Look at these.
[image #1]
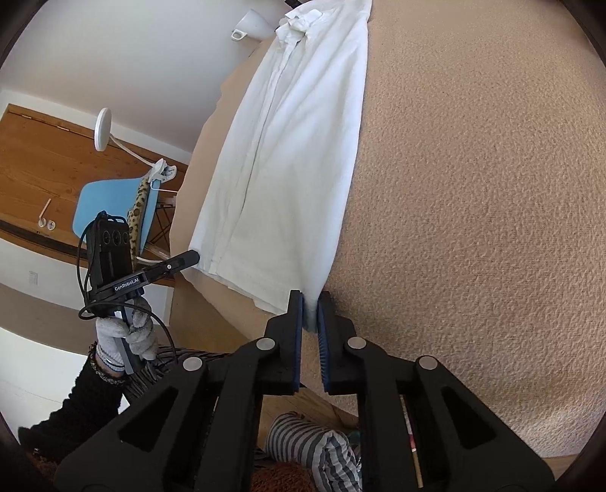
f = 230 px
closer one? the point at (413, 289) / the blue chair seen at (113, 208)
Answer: The point at (413, 289) is nearer the lens.
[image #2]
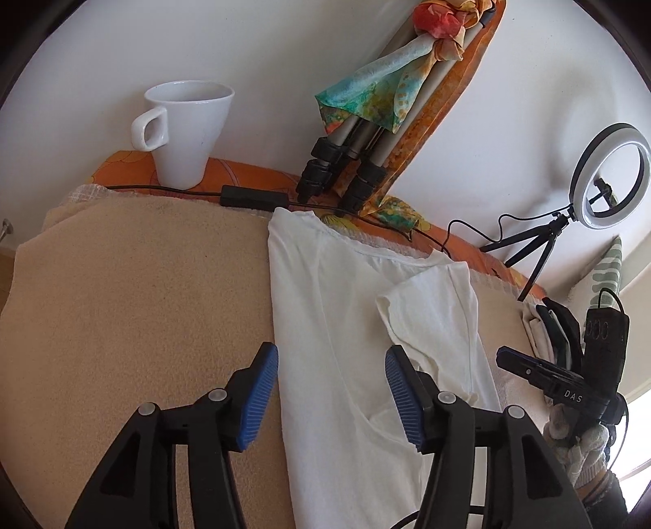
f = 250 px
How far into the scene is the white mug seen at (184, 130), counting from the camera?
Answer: About 0.147m.
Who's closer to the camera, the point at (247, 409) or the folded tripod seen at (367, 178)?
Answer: The point at (247, 409) is closer to the camera.
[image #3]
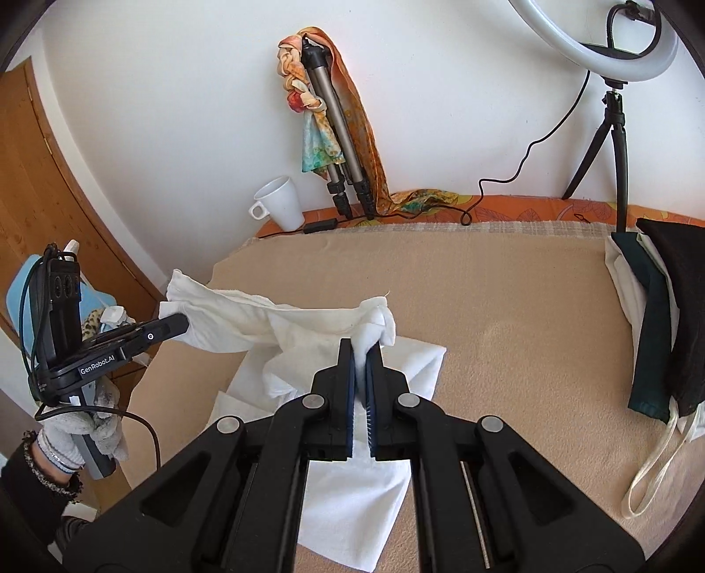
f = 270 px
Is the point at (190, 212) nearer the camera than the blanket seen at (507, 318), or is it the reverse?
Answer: The nearer one is the blanket seen at (507, 318).
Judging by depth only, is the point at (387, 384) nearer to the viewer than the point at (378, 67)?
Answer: yes
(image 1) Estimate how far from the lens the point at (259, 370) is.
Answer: Maybe 0.066m.
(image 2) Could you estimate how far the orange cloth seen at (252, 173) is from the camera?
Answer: Maybe 0.263m.
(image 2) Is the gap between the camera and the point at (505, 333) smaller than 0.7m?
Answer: yes
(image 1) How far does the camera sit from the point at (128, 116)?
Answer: That's 1.012m.
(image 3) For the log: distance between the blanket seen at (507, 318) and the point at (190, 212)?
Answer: They're about 0.924m apart.
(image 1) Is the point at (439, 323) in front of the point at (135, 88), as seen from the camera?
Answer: yes
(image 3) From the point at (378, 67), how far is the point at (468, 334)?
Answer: ~0.374m
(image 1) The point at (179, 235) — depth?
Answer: It's about 0.390m away.
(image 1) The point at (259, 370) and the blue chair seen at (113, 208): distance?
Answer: About 1.143m apart.
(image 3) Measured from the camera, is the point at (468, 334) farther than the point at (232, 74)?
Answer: no
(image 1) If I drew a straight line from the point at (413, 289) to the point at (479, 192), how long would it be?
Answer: My estimate is 0.051m.
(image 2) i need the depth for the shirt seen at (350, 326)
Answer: About 0.184m.
